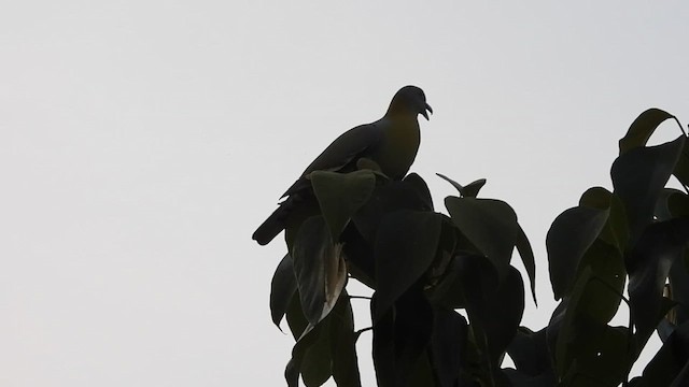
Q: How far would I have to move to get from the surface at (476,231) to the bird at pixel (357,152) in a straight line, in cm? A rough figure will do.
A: That's roughly 69 cm.
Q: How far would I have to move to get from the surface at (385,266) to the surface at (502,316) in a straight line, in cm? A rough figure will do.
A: That's roughly 14 cm.
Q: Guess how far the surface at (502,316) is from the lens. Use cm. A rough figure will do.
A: It's roughly 158 cm from the lens.
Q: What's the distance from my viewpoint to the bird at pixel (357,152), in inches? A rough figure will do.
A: Maybe 87 in.
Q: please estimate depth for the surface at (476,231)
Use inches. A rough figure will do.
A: The surface at (476,231) sits about 61 in away.
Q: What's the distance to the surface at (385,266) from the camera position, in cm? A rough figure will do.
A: Roughly 155 cm.
